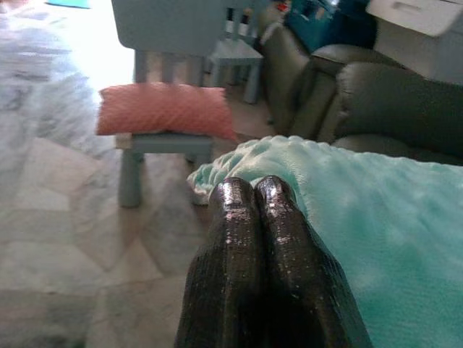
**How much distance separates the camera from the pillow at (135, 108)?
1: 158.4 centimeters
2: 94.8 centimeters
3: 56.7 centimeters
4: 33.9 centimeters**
2

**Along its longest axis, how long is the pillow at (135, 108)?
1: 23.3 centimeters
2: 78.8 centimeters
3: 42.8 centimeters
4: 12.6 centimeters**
3

